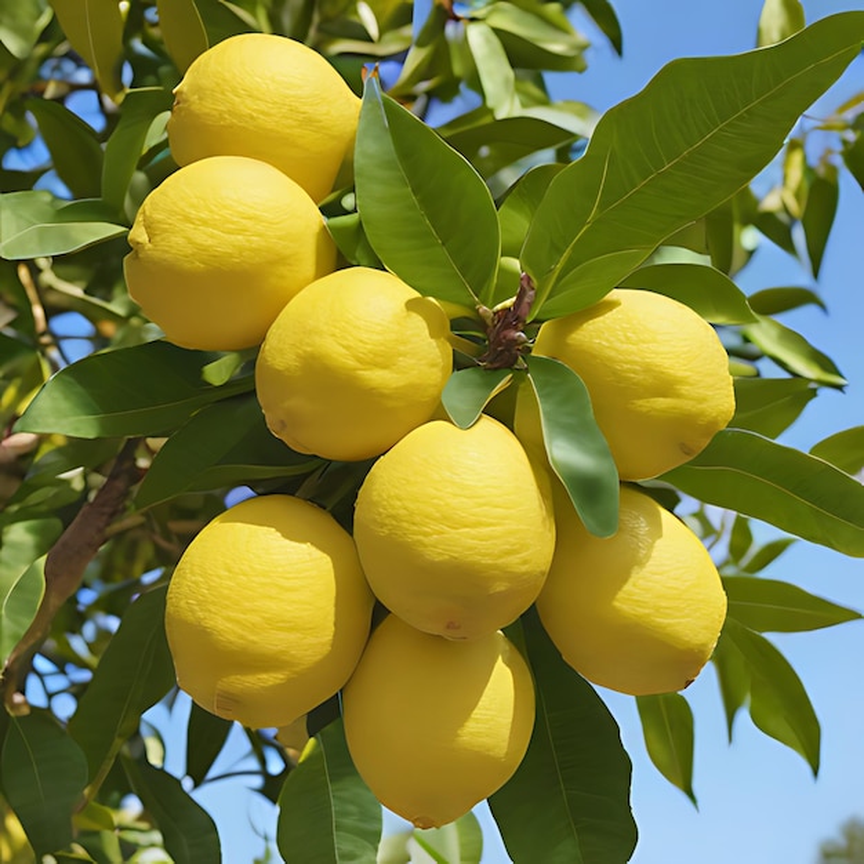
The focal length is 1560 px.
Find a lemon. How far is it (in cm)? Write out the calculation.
Position in the image: (268, 612)
Edge pixels: (238, 719), (298, 498)
Size in pixels = sqrt((298 - 238)^2 + (719 - 498)^2) = 229 px
Actual size: about 7.3 cm
Distance = focal length * actual size / size in pixels = 1560 * 7.3 / 229 = 49.7 cm
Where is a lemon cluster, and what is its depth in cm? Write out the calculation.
Position in the image: (424, 471)
Edge pixels: (187, 73), (529, 736)
Size in pixels = sqrt((529 - 187)^2 + (736 - 73)^2) = 746 px
Actual size: about 24.1 cm
Distance = focal length * actual size / size in pixels = 1560 * 24.1 / 746 = 50.4 cm
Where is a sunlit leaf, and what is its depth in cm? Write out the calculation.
Position in the image: (424, 203)
Edge pixels: (366, 82), (474, 302)
Size in pixels = sqrt((474 - 366)^2 + (302 - 82)^2) = 245 px
Actual size: about 8.1 cm
Distance = focal length * actual size / size in pixels = 1560 * 8.1 / 245 = 51.6 cm
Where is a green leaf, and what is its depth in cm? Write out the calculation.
Position in the image: (124, 394)
Edge pixels: (22, 416), (249, 380)
Size in pixels = sqrt((249 - 22)^2 + (416 - 380)^2) = 230 px
Actual size: about 8.5 cm
Distance = focal length * actual size / size in pixels = 1560 * 8.5 / 230 = 57.7 cm
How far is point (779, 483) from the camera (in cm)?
55.9
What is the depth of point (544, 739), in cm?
56.1
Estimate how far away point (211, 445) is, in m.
0.58
